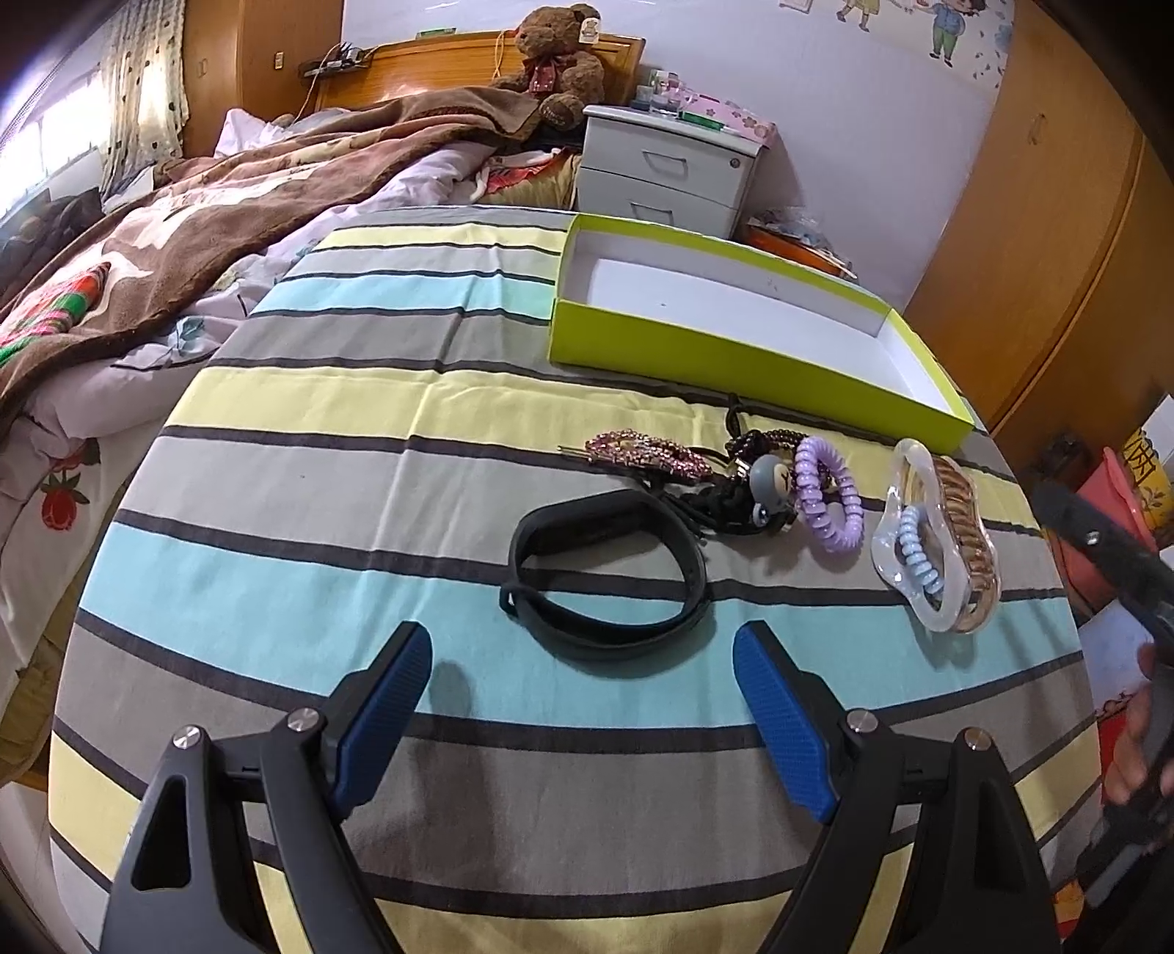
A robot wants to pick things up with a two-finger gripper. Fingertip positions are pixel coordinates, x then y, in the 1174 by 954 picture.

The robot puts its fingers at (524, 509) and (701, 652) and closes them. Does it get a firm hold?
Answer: Yes

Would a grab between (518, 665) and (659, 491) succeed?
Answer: Yes

